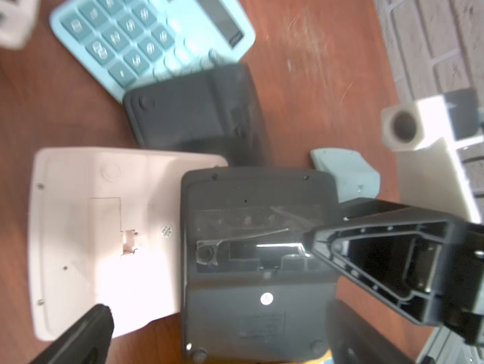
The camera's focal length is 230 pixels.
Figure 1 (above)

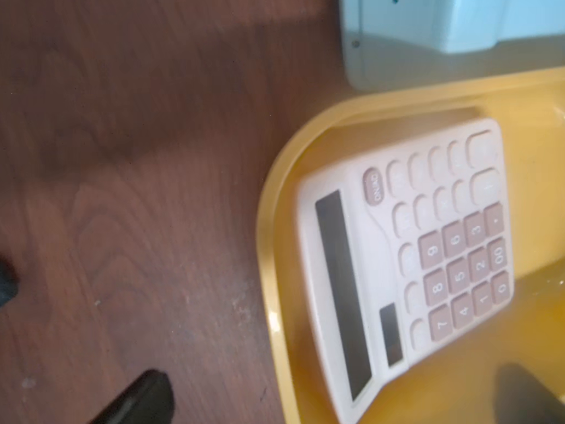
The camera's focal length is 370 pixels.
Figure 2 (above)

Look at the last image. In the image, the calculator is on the right.
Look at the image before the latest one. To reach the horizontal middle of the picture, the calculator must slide right.
